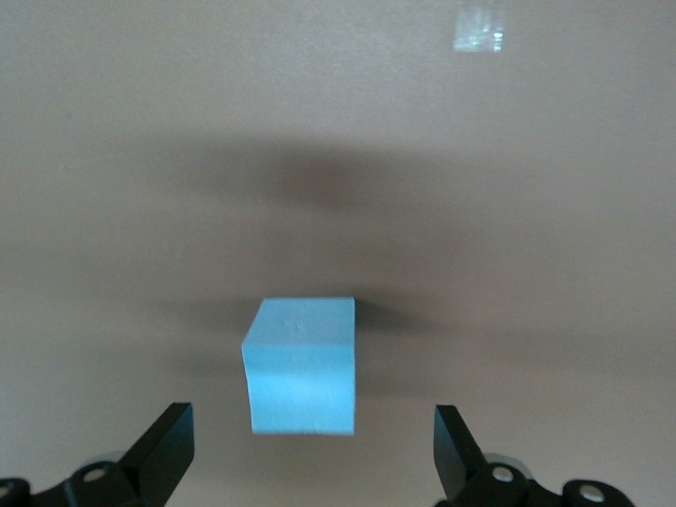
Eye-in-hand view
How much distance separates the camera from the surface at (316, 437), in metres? Roughly 0.321 m.
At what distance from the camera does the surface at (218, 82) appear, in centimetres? Roughly 22.7 cm.
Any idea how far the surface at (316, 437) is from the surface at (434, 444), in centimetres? Roughly 19.4 cm.
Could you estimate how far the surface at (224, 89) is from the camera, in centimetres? Roughly 22.8 cm.
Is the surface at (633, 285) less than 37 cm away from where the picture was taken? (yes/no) Yes.
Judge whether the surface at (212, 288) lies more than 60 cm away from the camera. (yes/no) No.
